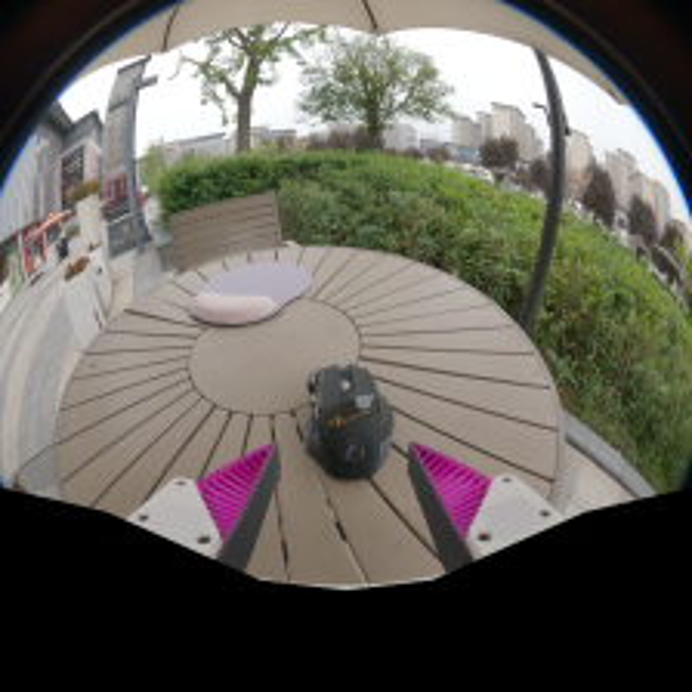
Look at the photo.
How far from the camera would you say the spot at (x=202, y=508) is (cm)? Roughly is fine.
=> roughly 8cm
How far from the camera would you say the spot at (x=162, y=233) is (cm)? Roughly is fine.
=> roughly 278cm
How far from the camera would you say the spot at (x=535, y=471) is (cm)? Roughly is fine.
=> roughly 21cm
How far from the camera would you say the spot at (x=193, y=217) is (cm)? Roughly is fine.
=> roughly 91cm
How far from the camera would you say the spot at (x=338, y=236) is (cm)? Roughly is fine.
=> roughly 235cm
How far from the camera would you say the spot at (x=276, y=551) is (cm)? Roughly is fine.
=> roughly 17cm
